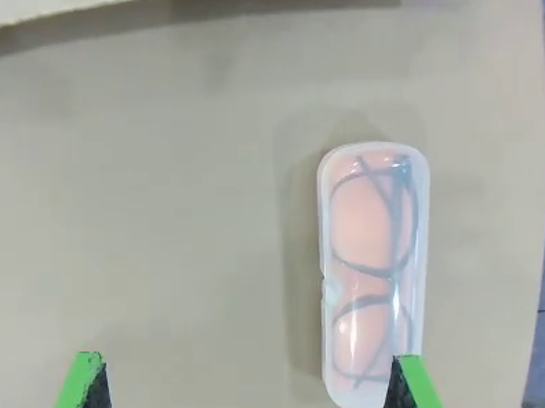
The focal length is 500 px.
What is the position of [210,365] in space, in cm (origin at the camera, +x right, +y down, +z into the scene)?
(-3.7, 9.7, 28.6)

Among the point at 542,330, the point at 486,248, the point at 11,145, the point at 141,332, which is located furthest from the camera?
the point at 542,330

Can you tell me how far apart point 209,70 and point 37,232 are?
0.408 ft

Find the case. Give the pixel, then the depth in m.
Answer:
(374, 273), 0.291 m

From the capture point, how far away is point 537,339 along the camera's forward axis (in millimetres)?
1413

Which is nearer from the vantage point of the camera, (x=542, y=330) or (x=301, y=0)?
(x=301, y=0)

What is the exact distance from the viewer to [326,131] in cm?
26.7

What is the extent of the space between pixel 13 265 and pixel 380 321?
222 millimetres

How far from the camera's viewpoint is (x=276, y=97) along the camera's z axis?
0.257 m

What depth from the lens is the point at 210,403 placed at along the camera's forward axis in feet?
0.957

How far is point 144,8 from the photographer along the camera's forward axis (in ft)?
0.763

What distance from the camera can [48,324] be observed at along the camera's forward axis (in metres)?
0.258

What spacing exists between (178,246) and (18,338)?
0.367 feet

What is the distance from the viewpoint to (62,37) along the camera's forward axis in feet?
0.743

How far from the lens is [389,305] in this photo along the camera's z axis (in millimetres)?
299

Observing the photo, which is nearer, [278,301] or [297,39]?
[297,39]

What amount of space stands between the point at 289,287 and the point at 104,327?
0.359ft

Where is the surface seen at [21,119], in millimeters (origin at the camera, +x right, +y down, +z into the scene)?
(-128, -45, 231)
